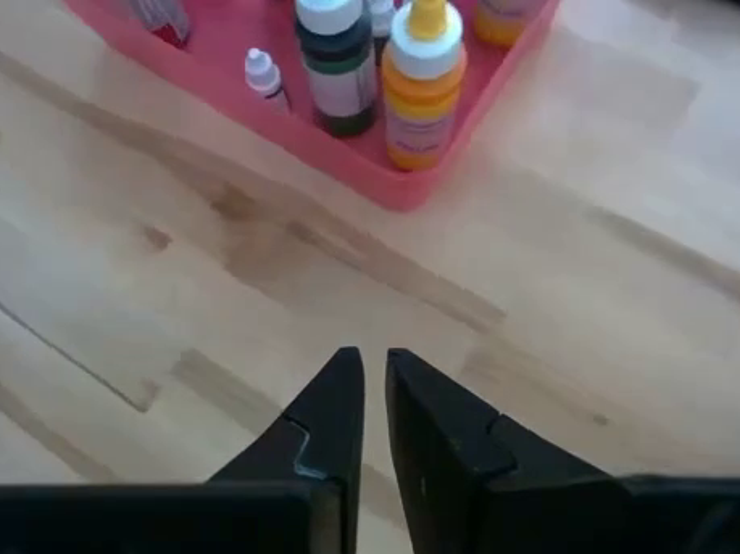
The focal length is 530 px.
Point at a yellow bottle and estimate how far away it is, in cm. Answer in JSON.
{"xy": [423, 58], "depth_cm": 19.7}
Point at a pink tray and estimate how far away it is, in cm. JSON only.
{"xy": [229, 29], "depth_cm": 32.4}
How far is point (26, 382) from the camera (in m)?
0.289
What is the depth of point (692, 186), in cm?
26.9
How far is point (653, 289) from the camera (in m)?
0.261
